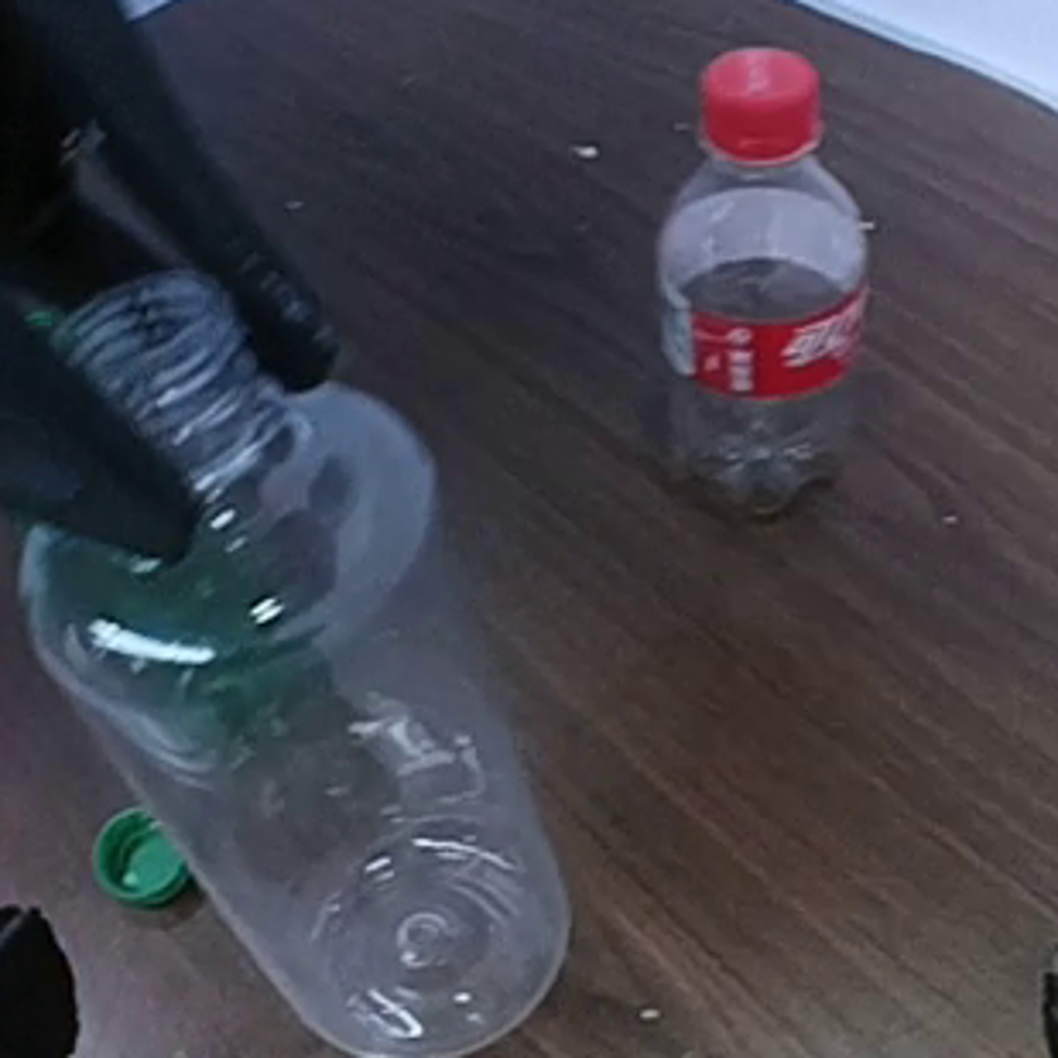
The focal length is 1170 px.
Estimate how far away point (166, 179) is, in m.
0.15
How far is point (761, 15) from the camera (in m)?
0.61
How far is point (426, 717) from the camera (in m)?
0.18
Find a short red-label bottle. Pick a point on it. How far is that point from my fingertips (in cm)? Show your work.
Where the fingertips would meet: at (566, 995), depth ~ 9.2 cm
Short red-label bottle: at (761, 320), depth ~ 31.8 cm
Ahead = object depth - fingertip depth = 31.8 - 9.2 = 22.6 cm
Right of the fingertips ~ 5.8 cm
Down from the fingertips ~ -6.9 cm
Distance = sqrt(ahead**2 + right**2 + down**2) = sqrt(22.6**2 + 5.8**2 + (-6.9)**2) = 24.3 cm
